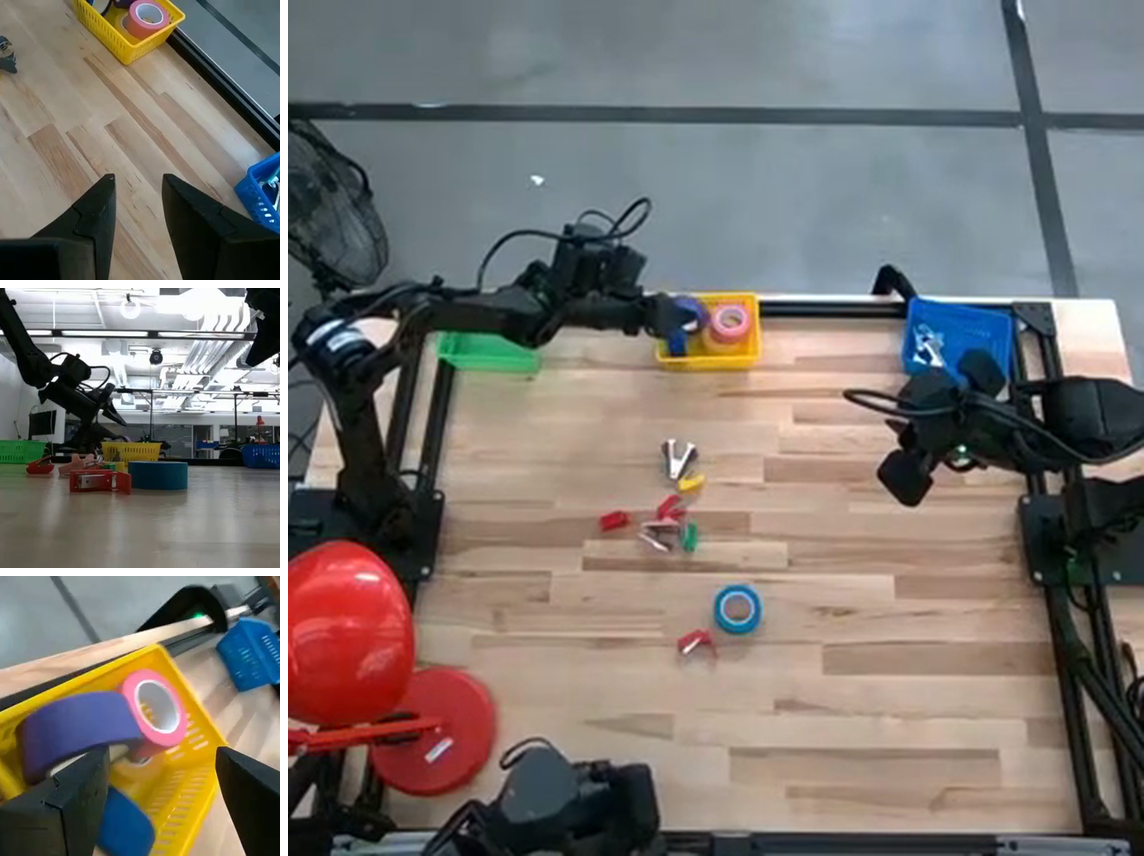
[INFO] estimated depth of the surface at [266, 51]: 1.822m
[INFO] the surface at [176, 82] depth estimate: 0.398m
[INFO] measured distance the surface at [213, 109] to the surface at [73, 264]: 0.376m
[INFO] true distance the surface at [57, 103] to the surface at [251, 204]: 0.282m
